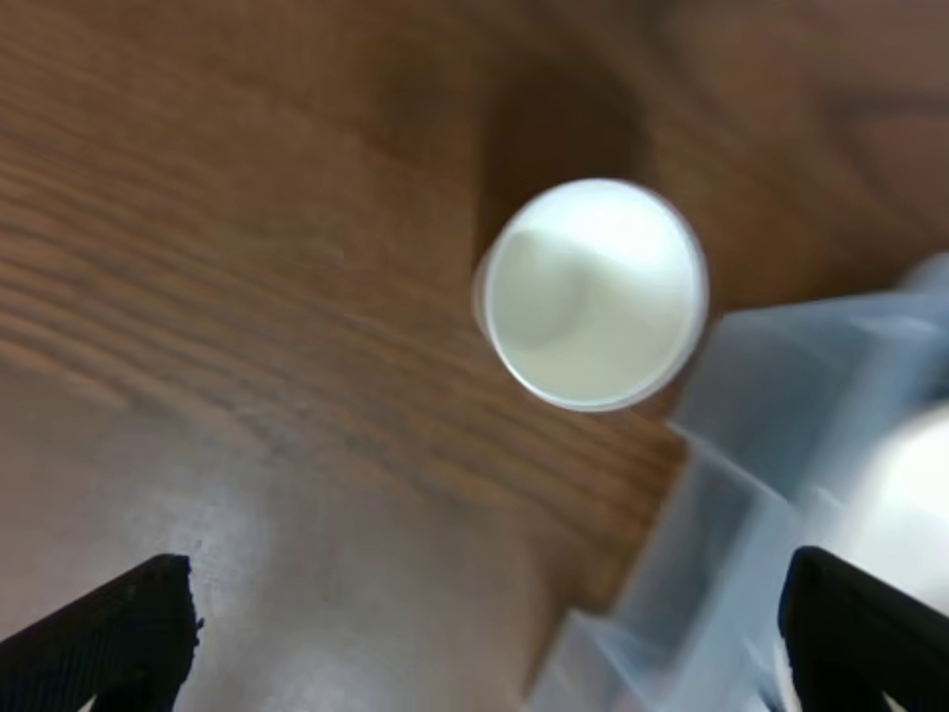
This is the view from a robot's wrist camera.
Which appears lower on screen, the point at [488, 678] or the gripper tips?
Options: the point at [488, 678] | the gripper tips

the point at [488, 678]

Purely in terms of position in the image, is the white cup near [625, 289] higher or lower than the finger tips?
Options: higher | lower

higher

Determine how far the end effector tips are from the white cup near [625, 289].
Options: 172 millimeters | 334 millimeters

172 millimeters

